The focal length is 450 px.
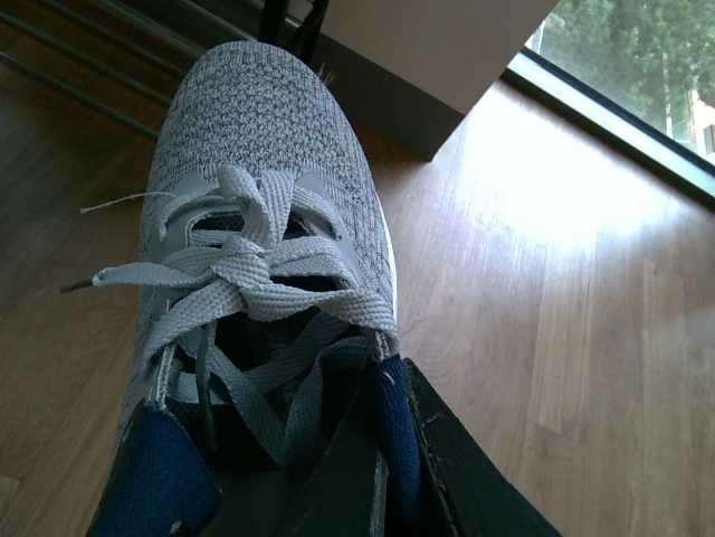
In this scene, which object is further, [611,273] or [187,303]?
[611,273]

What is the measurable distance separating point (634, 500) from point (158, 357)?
0.79 m

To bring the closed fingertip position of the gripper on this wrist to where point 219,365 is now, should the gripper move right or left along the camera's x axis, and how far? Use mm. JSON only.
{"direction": "left", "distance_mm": 43}

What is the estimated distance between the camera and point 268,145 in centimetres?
15.0

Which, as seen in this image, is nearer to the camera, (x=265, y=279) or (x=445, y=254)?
(x=265, y=279)

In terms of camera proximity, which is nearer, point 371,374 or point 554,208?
point 371,374

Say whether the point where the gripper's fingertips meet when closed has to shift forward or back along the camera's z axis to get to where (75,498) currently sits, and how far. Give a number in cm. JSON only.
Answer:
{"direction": "forward", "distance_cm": 32.8}

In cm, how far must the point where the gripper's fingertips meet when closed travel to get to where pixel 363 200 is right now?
6.4

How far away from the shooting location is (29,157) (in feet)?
1.80

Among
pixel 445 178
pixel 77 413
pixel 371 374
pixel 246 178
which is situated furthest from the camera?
pixel 445 178

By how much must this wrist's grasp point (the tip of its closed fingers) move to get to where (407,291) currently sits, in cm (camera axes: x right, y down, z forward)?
(6.5, 0.4, 56.0)

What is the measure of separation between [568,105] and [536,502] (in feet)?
2.83

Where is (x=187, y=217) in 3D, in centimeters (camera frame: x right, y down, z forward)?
(-4.8, -1.6, 12.4)

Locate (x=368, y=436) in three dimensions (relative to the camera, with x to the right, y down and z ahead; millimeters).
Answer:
(2, 26, 71)

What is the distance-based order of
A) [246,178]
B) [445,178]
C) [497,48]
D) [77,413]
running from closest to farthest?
[246,178] < [77,413] < [497,48] < [445,178]

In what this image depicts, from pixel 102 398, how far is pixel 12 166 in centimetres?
31.0

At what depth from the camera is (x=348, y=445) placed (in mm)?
69

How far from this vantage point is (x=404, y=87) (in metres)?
0.69

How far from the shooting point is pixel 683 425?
2.504ft

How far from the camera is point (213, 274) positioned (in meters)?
0.09

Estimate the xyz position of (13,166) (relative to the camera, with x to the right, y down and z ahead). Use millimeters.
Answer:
(-419, -131, 537)

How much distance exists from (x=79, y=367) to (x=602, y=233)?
36.60 inches

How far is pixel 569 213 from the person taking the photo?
891mm

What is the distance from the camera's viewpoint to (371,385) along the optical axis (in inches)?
2.96

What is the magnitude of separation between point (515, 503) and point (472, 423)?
0.59 metres

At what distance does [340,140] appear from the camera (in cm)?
16.8
